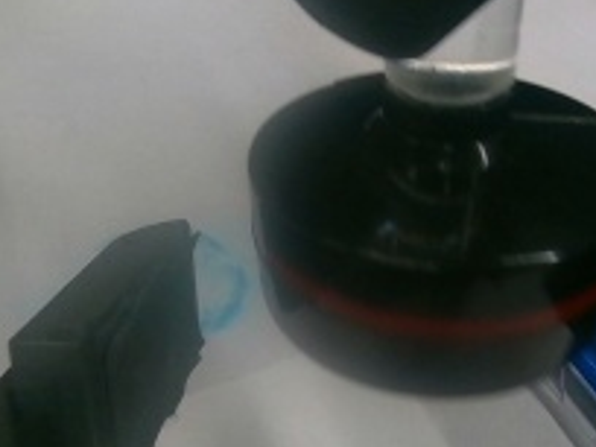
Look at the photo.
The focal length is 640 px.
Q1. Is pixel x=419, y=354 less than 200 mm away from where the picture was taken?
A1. yep

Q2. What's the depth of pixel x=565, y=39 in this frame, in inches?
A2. It's 13.0 in away.

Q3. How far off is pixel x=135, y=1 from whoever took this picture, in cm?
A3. 31.3 cm.

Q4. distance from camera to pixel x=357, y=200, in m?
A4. About 0.079 m from the camera.

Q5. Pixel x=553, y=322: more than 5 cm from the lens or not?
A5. yep

